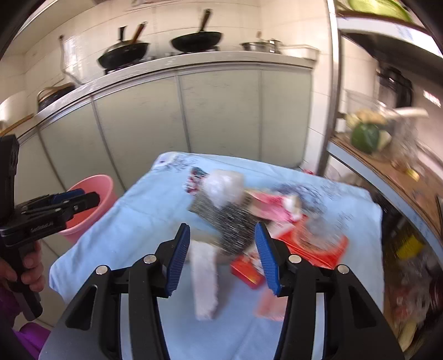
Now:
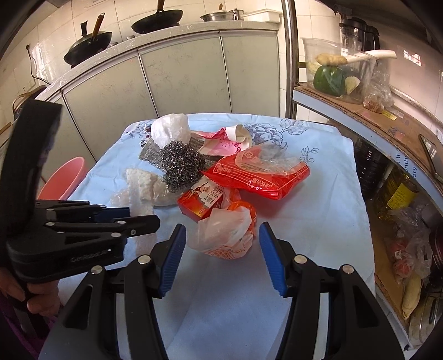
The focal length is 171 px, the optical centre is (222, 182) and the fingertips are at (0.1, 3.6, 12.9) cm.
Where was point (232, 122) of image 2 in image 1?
[277, 178]
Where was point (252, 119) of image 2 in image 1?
[295, 176]
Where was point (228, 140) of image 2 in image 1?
[280, 206]
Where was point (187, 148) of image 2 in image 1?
[244, 213]
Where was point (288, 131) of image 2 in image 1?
[328, 195]
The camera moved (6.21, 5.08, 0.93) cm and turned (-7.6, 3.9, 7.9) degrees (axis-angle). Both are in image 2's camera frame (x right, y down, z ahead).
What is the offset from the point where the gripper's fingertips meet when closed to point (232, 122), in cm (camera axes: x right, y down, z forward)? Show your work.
Same point in image 1: (277, 178)
Lens distortion: too large to triangulate
Depth by eye ≈ 32.5 cm
Right of the camera ≈ 2.0 cm
Down from the camera ≈ -11.9 cm
Offset = (right, down, depth) - fingertips = (2.0, -11.9, 32.5) - (0.1, 3.6, 12.9) = (1.9, -15.5, 19.6) cm
Between the fingers? no
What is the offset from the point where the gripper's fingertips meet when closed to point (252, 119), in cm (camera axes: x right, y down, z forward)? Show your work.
Same point in image 1: (295, 176)
Lens distortion: too large to triangulate
Depth by eye ≈ 32.4 cm
Right of the camera ≈ 6.0 cm
Down from the camera ≈ -12.8 cm
Offset = (right, down, depth) - fingertips = (6.0, -12.8, 32.4) - (0.1, 3.6, 12.9) = (5.9, -16.4, 19.5) cm
Between the fingers? no
